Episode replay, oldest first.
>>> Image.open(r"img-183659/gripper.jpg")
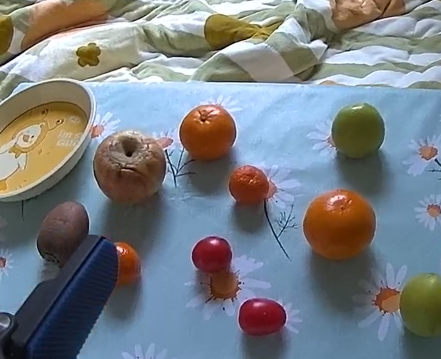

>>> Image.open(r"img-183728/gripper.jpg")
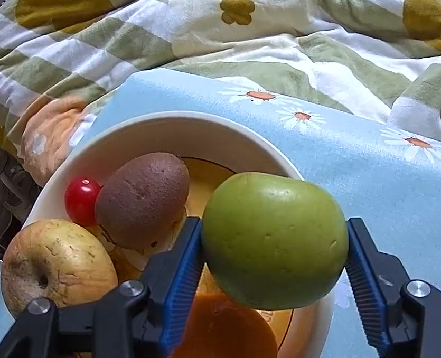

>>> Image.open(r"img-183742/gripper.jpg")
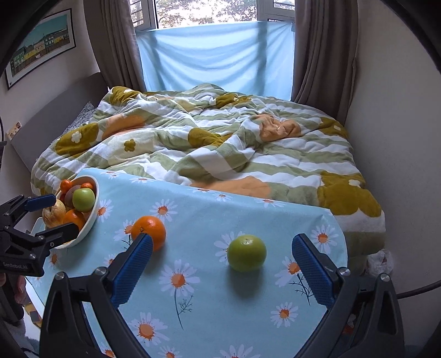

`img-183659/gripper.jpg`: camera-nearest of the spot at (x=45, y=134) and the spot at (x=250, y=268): spot at (x=250, y=268)
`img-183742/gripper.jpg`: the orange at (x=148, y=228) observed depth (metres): 0.23
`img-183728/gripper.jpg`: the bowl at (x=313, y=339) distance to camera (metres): 0.13
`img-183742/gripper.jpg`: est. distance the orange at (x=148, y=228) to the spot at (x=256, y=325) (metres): 0.21
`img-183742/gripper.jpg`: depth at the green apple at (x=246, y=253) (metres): 0.20
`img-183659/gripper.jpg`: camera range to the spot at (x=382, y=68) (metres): 0.71
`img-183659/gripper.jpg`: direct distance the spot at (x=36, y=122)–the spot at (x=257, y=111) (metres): 0.30
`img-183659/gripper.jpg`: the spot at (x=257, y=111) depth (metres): 0.44
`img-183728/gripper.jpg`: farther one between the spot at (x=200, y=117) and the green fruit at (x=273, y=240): spot at (x=200, y=117)
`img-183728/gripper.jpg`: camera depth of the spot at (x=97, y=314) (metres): 0.07
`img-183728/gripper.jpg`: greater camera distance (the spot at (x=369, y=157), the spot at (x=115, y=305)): spot at (x=369, y=157)
